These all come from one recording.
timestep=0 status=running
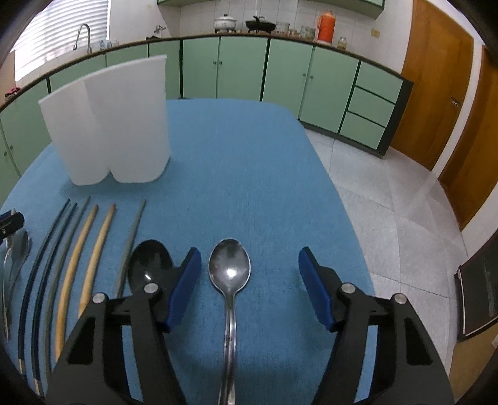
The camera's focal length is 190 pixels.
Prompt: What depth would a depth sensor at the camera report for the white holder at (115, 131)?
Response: 5.0 inches

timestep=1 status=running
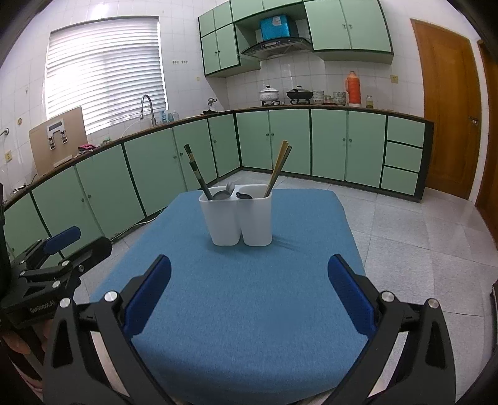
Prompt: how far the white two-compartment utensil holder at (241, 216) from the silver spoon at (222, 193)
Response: 2.5 inches

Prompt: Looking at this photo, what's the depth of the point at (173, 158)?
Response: 62.5 inches

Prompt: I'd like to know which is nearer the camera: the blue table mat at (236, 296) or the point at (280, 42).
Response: The blue table mat at (236, 296)

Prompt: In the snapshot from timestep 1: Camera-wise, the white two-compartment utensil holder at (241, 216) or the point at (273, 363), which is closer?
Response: The point at (273, 363)

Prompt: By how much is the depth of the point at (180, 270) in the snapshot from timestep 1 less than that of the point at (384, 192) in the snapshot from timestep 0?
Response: 26.8 inches

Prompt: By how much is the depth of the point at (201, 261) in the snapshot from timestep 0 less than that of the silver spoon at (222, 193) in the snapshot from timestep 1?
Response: 9.9 inches

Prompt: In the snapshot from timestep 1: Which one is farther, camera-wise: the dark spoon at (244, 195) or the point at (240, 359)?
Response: The dark spoon at (244, 195)

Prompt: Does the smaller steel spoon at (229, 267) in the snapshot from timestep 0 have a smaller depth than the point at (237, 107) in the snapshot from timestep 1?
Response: Yes

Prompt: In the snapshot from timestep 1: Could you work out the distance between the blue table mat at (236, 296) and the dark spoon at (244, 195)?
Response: 7.4 inches

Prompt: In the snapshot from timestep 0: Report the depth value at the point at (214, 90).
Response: 63.2 inches

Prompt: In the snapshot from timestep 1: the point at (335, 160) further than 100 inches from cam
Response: No

